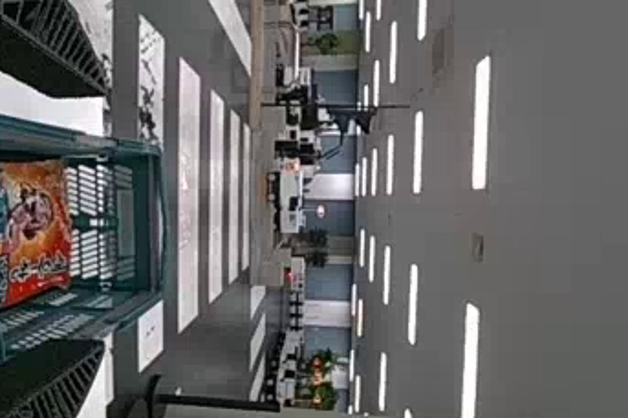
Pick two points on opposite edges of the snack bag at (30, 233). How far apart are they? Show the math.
Actual size ≈ 15.3 cm
Opposite edges: (30, 162), (30, 296)
Size in pixels = 296 − 162 = 134 px
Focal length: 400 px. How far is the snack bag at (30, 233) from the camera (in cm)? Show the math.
Depth = focal length × actual size / size in pixels = 400 × 15.3 / 134 = 45.7 cm
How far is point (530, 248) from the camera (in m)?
2.977
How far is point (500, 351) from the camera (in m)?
3.371
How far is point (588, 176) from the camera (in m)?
2.356
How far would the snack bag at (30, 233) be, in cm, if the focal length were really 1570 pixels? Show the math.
Depth = focal length × actual size / size in pixels = 1570 × 15.3 / 134 = 179.3 cm
